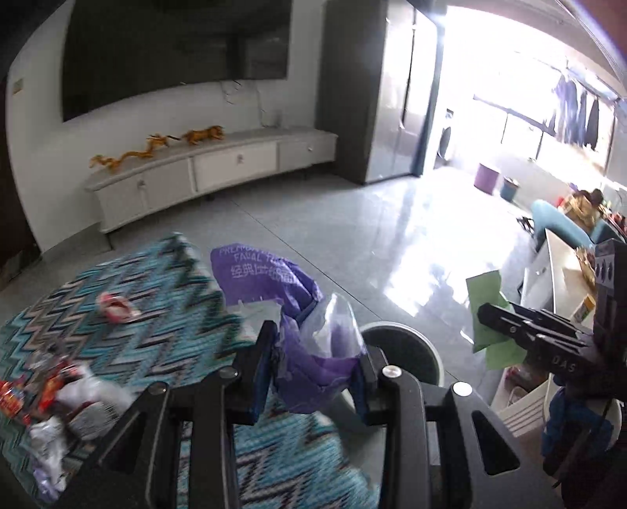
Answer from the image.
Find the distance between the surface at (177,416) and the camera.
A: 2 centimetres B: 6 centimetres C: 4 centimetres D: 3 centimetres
B: 6 centimetres
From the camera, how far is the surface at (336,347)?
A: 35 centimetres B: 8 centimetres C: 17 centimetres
B: 8 centimetres
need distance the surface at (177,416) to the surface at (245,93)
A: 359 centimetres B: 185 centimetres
B: 185 centimetres
